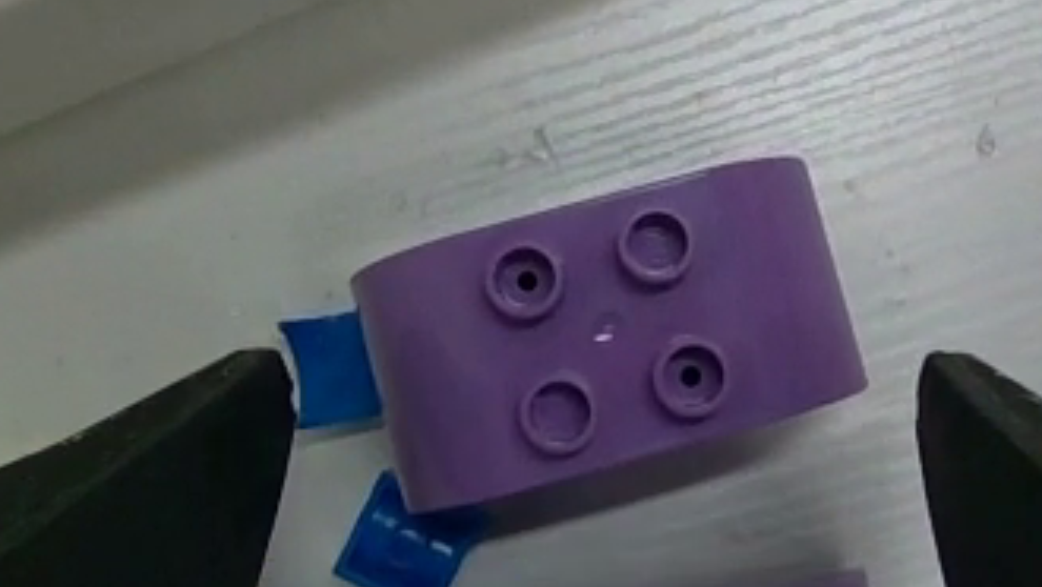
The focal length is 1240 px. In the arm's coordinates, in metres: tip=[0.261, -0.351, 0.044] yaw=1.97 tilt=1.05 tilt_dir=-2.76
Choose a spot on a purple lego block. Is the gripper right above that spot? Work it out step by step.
Purple lego block: pixel (655, 320)
Going straight down, the gripper lands at: (618, 379)
Error right in the picture: about 0.004 m
Error up in the picture: about 0.007 m
Picture right, in the arm's axes = (cos(yaw), sin(yaw)) = (cos(1.97), sin(1.97)) = (-0.389, 0.921)
Picture up, in the arm's axes = (-sin(yaw), cos(yaw)) = (-0.921, -0.389)
Move = error right * picture right + error up * picture up = 0.004 * (-0.389, 0.921) + 0.007 * (-0.921, -0.389) = (-0.008, 0.001) m
Target = tip + move = (0.261, -0.351) + (-0.008, 0.001) = (0.253, -0.350) m
Length of the move = sqrt((-0.008)^2 + 0.001^2) = 0.008 m
Lined up (within 0.02 m)? 0.008 < 0.02, so yes
